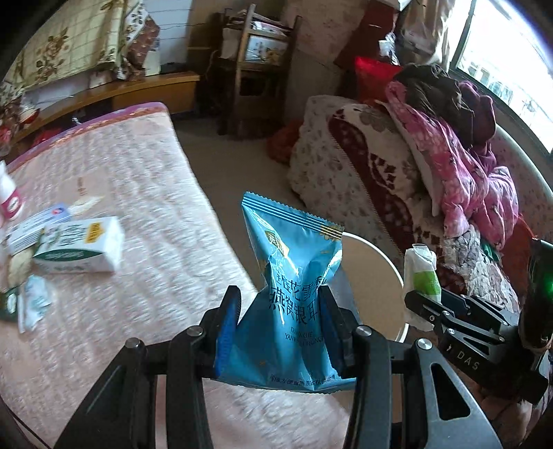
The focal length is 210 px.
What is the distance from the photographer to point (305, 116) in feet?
2.391

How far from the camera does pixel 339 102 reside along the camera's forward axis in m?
0.599

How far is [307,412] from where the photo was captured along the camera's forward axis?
0.453 ft

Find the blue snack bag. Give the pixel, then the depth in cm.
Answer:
(294, 294), 10.9 cm

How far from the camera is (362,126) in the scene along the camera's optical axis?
1.762ft

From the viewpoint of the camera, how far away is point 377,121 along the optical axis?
0.532 m

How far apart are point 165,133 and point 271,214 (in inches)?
14.70

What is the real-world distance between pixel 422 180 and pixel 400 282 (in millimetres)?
349

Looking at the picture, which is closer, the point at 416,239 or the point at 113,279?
the point at 113,279

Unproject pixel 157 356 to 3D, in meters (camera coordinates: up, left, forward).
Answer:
(-0.045, 0.045, 0.062)

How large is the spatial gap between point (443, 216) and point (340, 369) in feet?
1.945

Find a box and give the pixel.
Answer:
[83, 249]

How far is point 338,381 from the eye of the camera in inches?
3.22

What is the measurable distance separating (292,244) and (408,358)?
9.1 centimetres

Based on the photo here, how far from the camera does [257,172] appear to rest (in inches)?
42.16

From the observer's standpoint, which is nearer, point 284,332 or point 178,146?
point 284,332

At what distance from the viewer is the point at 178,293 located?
0.183 metres

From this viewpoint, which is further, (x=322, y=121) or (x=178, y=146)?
(x=322, y=121)

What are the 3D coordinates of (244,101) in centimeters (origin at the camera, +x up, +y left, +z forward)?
(79.5, 18.2, 105.3)
